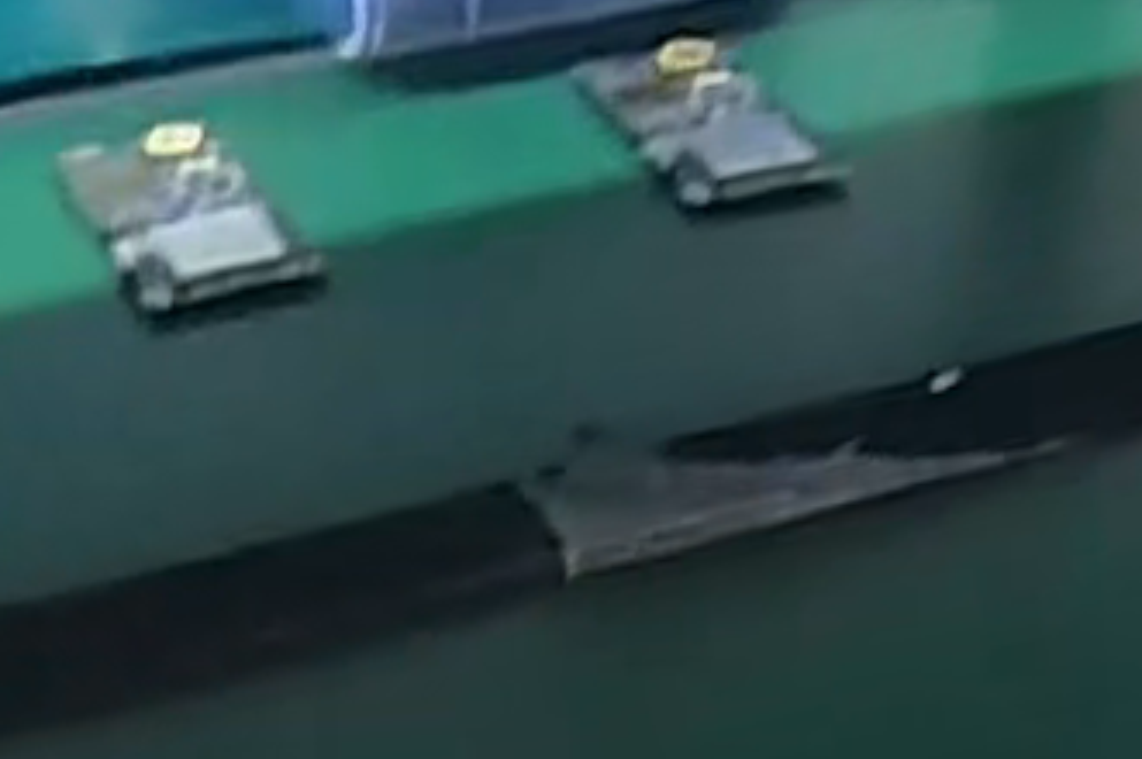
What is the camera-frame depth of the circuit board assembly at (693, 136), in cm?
88.5
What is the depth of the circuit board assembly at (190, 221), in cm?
82.3
